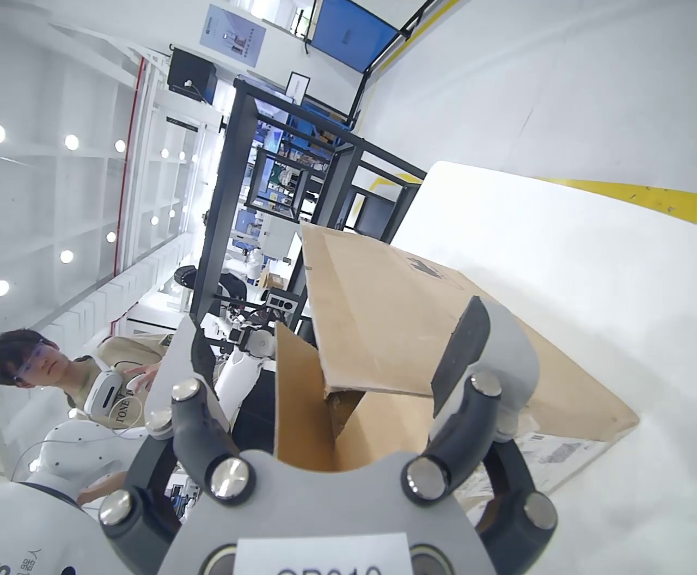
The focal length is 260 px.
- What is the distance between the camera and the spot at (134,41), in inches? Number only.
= 105.2
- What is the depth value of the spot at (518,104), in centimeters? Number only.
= 117.3
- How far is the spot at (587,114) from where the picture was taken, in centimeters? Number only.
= 86.5
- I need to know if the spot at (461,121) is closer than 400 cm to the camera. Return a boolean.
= true
